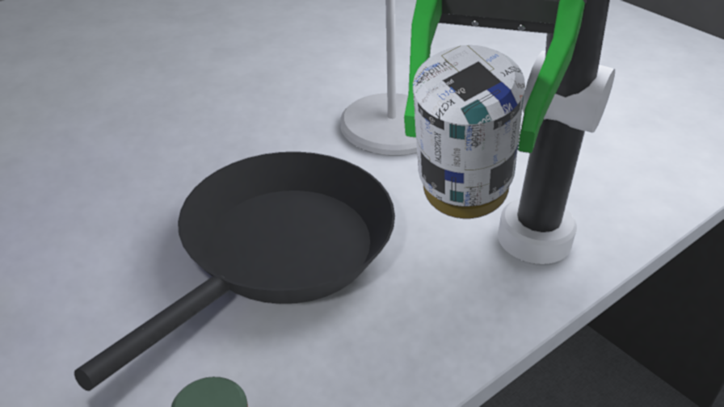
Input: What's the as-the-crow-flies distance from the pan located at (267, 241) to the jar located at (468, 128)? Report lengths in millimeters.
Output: Around 467 mm
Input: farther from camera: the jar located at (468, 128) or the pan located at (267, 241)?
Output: The pan
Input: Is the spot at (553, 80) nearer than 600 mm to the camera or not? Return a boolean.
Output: True
